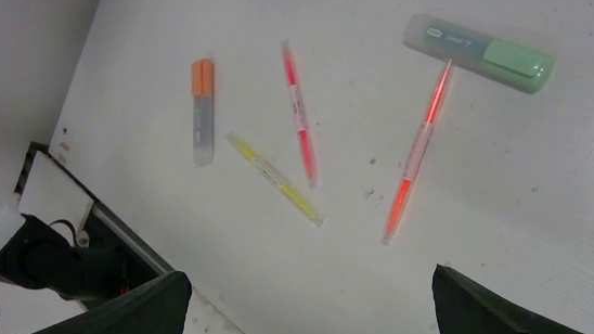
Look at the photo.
Query: Do we move right or left to line up with the orange-yellow highlighter at pixel column 425, row 132?
Result: Right
Query: For the fingertips, which is closer: the green highlighter at pixel column 512, row 63 or the yellow pen?
Result: The green highlighter
Query: Measure the sideways offset of the orange cap from the jaws. (in inches)
Result: Left 5.0 in
Query: How far does the TCP still need to travel forward to reach the level of the orange-yellow highlighter at pixel column 425, row 132? (in inches)
Result: 7.4 in
Query: Along the gripper's pointing direction, would the orange cap lie beyond a 6 in advance? Answer yes or no.
Result: Yes
